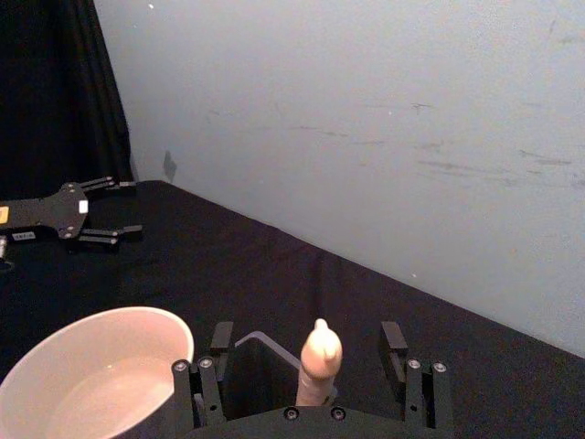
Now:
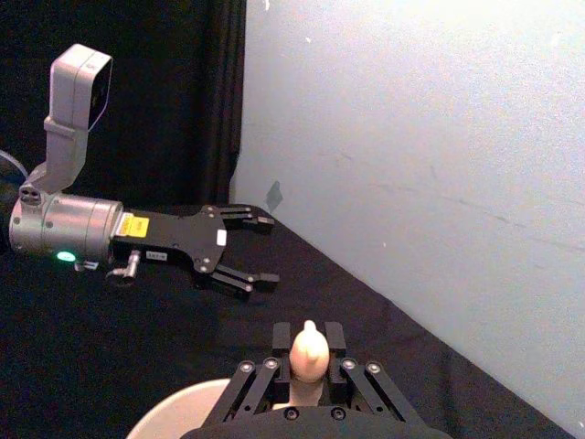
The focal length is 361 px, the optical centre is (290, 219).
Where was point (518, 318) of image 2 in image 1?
[361, 211]
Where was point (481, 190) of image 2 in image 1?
[312, 114]
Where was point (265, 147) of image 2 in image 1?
[148, 121]
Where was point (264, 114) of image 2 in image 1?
[138, 89]
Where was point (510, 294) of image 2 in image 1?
[351, 193]
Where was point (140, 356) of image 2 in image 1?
[43, 325]
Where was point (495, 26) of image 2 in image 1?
out of view
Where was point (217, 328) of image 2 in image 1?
[116, 287]
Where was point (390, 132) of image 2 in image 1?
[239, 80]
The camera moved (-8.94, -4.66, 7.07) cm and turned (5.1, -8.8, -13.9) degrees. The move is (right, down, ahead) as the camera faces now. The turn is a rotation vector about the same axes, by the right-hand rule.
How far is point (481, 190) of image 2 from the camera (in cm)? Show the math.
Match in image 1: (312, 114)
Lens distortion: small
With the camera's turn undone = (312, 114) rotated by (-5.1, 8.8, 13.9) degrees = (388, 161)
Disparity in x = 388 − 481 = -93 px
Pixels from centre = 388 − 290 = 98 px
Depth = (focal length × move right − pixels from centre × move ahead) ÷ disparity = (361 × (-8.94) − 98 × 7.07) ÷ (-93) = (-3227.34 − 692.86) ÷ (-93) = -3920.2 ÷ (-93) = 42.2 cm
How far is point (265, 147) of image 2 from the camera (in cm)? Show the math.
Match in image 1: (148, 121)
Lens distortion: small
With the camera's turn undone = (148, 121) rotated by (-5.1, 8.8, 13.9) degrees = (232, 135)
Disparity in x = 232 − 265 = -33 px
Pixels from centre = 232 − 290 = -58 px
Depth = (focal length × move right − pixels from centre × move ahead) ÷ disparity = (361 × (-8.94) − (-58) × 7.07) ÷ (-33) = (-3227.34 − (-410.06)) ÷ (-33) = -2817.28 ÷ (-33) = 85.4 cm
